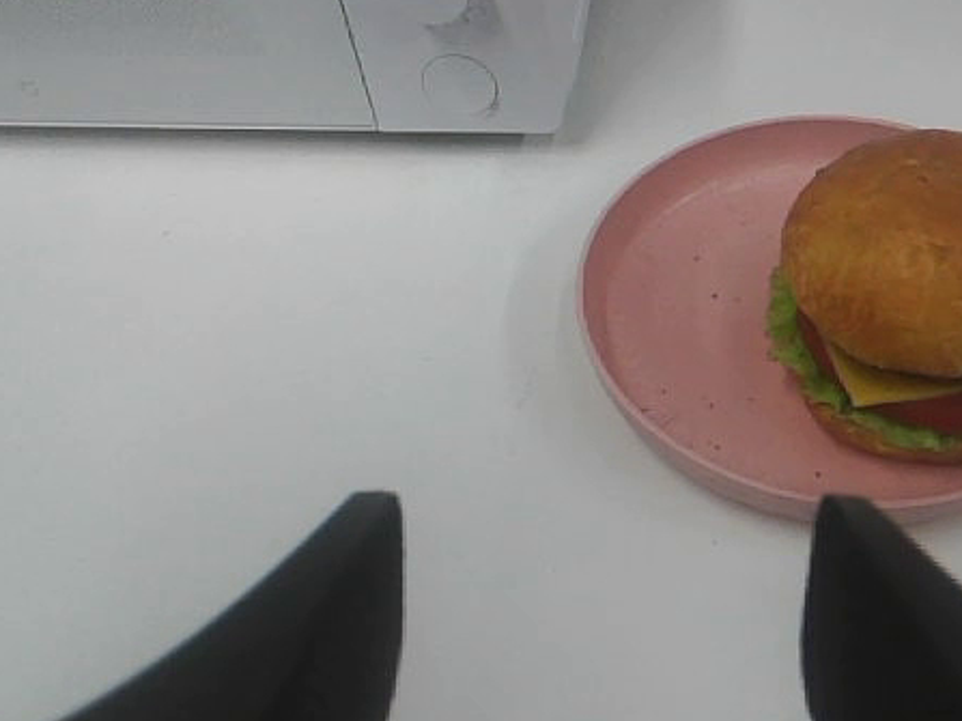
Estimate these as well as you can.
[request] How far to the left or right of where the gripper is pointing is the burger seen at (x=930, y=276)?
[reply] right by 105 mm
[request] How far ahead along the tool axis is the pink speckled plate seen at (x=681, y=276) from the TCP?
[reply] 333 mm
[request] Along the line the hand is pointing, how far ahead of the fingertips does the burger seen at (x=930, y=276) lie?
[reply] 214 mm
[request] How far do I need to slide sideways to line up with the pink speckled plate seen at (x=681, y=276)?
[reply] right by 38 mm
